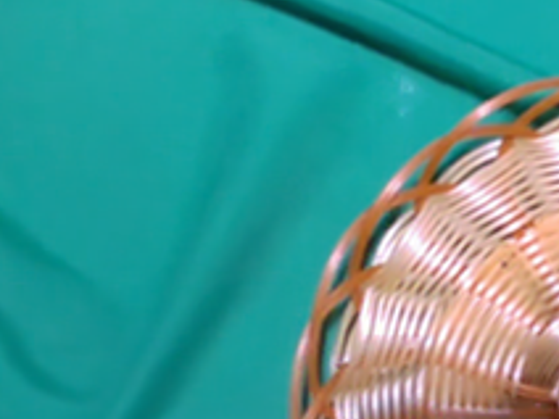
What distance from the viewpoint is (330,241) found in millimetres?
385

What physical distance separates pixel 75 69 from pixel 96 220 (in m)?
0.05

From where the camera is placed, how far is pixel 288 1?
1.261 ft

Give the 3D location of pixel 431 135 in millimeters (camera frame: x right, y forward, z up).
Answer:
(49, 383, 24)

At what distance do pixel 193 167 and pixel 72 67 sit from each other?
1.90 inches

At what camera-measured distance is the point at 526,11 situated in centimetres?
37.9

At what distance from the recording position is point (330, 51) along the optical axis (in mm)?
384

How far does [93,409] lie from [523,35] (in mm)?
183

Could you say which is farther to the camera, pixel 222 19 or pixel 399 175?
pixel 222 19

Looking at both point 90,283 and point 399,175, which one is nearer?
point 399,175

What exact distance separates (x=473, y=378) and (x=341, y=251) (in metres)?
0.06

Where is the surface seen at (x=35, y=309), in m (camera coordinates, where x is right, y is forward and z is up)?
(-0.077, 0.391, -0.032)

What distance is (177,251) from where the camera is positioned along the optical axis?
388 millimetres

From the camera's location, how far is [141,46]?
1.274ft

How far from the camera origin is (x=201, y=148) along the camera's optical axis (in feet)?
1.27

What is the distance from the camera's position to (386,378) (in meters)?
0.37

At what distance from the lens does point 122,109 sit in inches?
15.30

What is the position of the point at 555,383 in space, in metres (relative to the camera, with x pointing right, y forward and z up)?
(0.089, 0.376, -0.056)

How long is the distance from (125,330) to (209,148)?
6.4cm

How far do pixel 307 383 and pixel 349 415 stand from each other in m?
0.02
